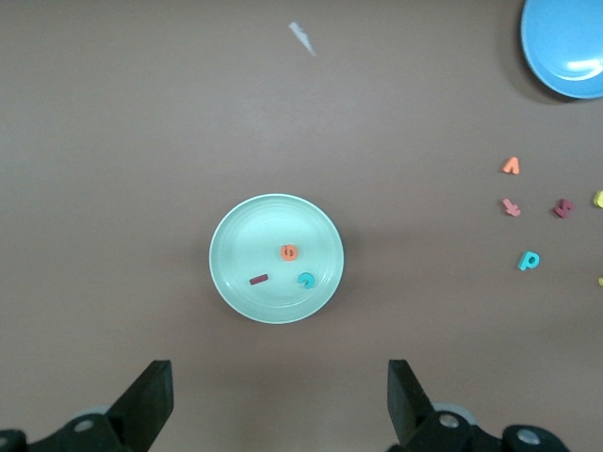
i need the depth for the surface at (272, 84)
Round it. Spell it out. Answer: Fifty-two centimetres.
I'd like the distance from the camera to the surface at (502, 177). Round it. Spell it out. Answer: Fifty-five centimetres.
Is the surface at (567, 117) less than 30 centimetres away from where the picture was taken? Answer: No.
From the camera, how far is the surface at (387, 231)? Round it. Spell it out. Answer: Fifty-six centimetres.
Estimate how far from the lens the surface at (121, 85) is. Round it. Spell it out. Answer: Fifty-one centimetres.
How far back from the lens is the surface at (432, 314)? Round it. Spell it out. Answer: Fifty-nine centimetres.
How long would a straight line from the surface at (567, 117) to the surface at (502, 177) be? Round it. Spell it out. Answer: Thirteen centimetres.
